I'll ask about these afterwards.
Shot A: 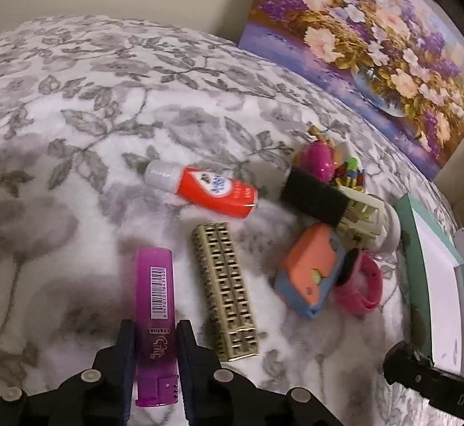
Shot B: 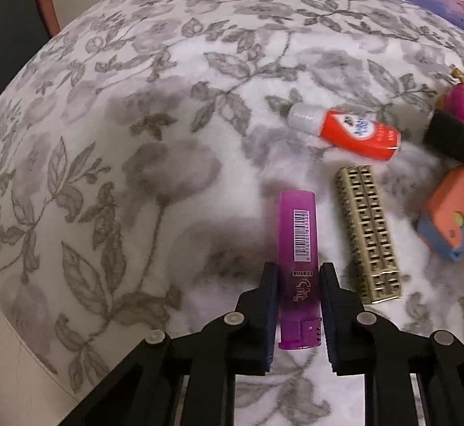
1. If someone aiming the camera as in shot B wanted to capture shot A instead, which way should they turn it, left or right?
right
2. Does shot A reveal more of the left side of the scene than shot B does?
no
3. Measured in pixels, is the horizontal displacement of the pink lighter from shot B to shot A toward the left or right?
left
